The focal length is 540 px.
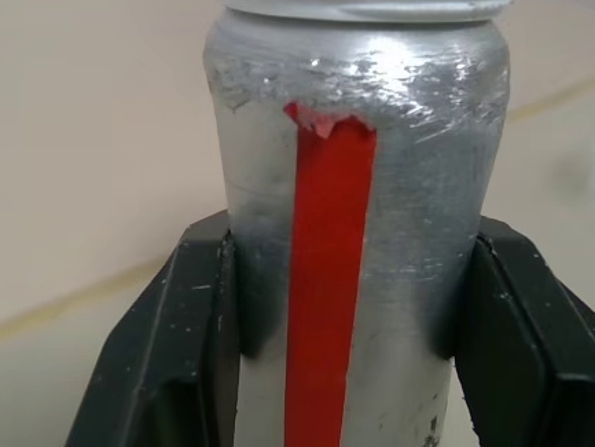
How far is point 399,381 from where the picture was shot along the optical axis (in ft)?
0.271

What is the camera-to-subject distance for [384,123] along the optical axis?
0.206ft

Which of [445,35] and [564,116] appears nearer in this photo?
[445,35]

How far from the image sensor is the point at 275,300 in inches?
3.12

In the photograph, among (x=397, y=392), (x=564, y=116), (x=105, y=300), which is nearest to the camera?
(x=397, y=392)

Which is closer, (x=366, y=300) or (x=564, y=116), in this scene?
(x=366, y=300)

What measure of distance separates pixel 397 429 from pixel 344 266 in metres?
0.035

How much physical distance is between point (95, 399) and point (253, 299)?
0.028 metres

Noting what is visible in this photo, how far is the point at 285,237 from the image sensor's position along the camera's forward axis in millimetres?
73

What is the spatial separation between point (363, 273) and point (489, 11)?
0.120ft

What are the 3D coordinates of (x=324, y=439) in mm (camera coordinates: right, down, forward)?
(4, 32, 82)

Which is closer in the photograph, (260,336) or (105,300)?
(260,336)

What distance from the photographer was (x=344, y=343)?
73mm

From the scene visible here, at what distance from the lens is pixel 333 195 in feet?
0.215

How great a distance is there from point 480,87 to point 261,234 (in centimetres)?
3.4

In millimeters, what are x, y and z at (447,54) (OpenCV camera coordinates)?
(18, -20, 64)

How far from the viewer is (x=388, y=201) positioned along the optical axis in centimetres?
6.7

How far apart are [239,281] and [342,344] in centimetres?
1.9

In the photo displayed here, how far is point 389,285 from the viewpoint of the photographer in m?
0.073

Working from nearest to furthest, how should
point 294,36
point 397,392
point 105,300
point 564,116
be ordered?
point 294,36
point 397,392
point 105,300
point 564,116

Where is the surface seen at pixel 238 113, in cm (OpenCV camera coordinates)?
(-0.8, -1.4, 6.9)

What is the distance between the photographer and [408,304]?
0.248 feet

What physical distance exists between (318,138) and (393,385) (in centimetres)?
4.1
